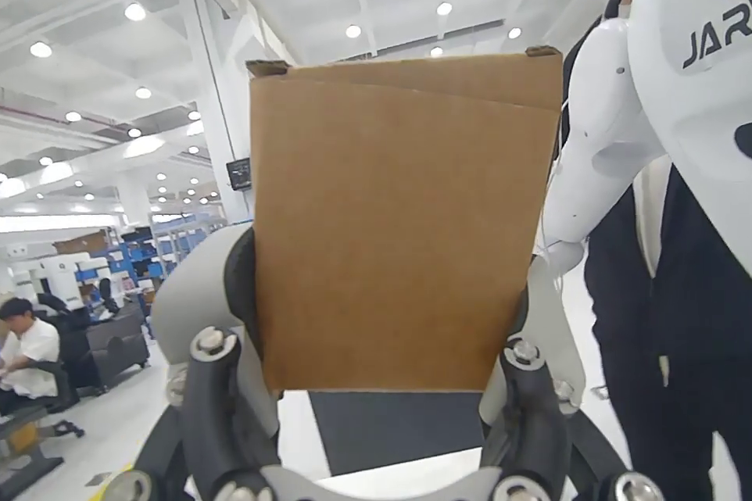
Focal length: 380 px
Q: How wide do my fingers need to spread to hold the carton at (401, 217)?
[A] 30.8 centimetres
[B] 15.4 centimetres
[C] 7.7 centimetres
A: C
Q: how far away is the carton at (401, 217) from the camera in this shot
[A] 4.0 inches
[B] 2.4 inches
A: A
